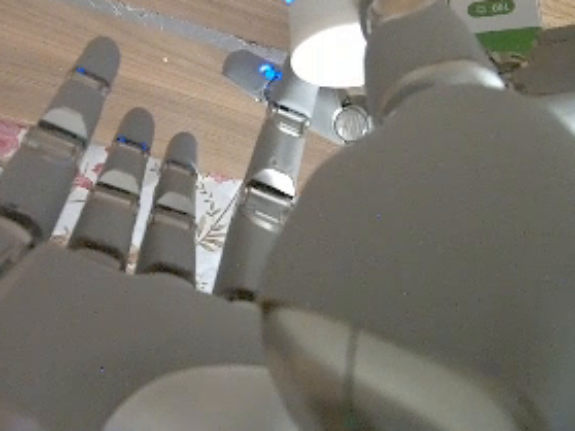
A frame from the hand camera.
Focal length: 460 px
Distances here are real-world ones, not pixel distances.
A straight line from point <213, 215> to point <21, 60> would be 11.6 inches long.
Point <3, 159> and point <213, 215> differ in depth, and the closer of them is point <3, 159>.
The camera is separated from point <151, 85> by 16.3 inches.
Of point <483, 415> and point <161, 108>, the camera is closer to point <483, 415>.
Point <172, 89> appears at a camera distance of 16.5 inches.
Going straight from point <3, 159> to point <172, 89> covers 9.7 inches.
Along the camera's viewing axis, point <21, 60> is 15.1 inches out.
